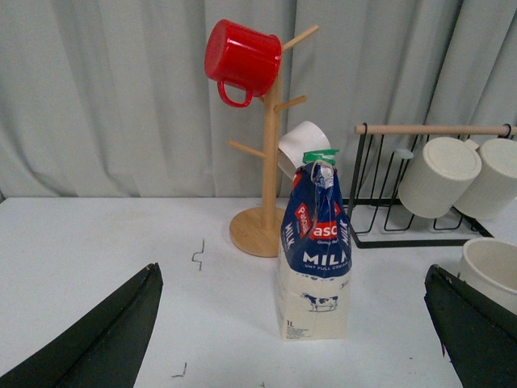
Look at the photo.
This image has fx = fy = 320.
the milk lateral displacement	0.045m right
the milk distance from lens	0.295m
